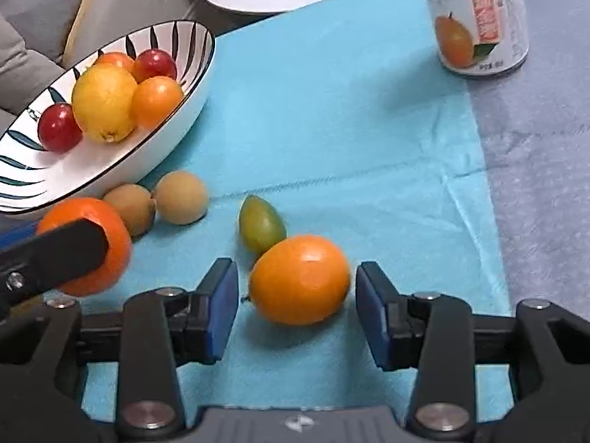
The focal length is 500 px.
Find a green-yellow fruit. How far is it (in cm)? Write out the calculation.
Position in the image: (260, 224)
Endpoints: (238, 236), (276, 210)
Size in pixels = √((276 − 238)² + (236 − 210)²) = 46 px
Real size ≈ 1.8 cm
Depth = focal length × real size ÷ size in pixels = 500 × 1.8 ÷ 46 = 19.6 cm
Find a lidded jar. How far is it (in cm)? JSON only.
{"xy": [475, 1], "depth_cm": 20.5}
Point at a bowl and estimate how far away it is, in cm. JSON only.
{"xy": [21, 189], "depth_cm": 29.5}
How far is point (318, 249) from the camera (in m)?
0.148
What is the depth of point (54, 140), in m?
0.315
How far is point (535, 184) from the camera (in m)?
0.176
